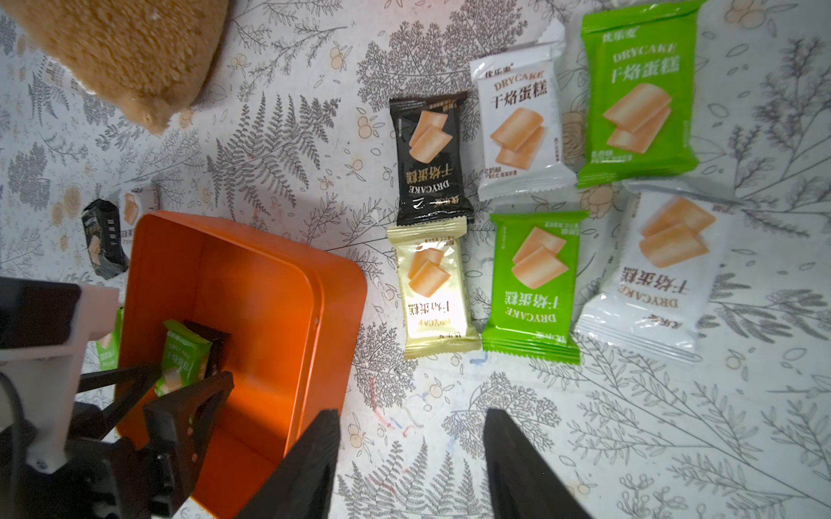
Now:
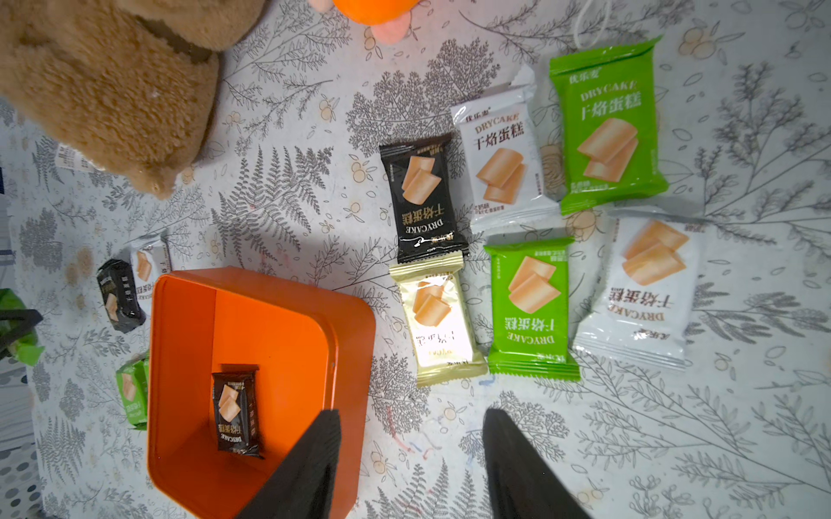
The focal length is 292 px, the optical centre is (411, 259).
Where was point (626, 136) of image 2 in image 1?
[658, 104]
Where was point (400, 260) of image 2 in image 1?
[400, 222]
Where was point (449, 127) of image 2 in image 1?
[466, 86]
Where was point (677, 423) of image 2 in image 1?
[678, 421]
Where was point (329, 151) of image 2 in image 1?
[335, 102]
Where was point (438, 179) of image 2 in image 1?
[448, 137]
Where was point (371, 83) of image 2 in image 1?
[387, 33]
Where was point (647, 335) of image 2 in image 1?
[657, 322]
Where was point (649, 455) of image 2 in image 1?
[643, 453]
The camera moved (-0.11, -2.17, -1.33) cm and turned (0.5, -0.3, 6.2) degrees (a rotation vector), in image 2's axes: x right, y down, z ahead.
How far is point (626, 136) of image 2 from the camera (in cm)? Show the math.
In image 1: (658, 104)
Lens distortion: small, but non-square pixels can throw off triangulation
Estimated depth ≈ 16.0 cm
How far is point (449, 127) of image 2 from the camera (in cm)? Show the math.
In image 1: (466, 86)
Lens distortion: small, but non-square pixels can throw off triangulation
Estimated depth ≈ 20.8 cm
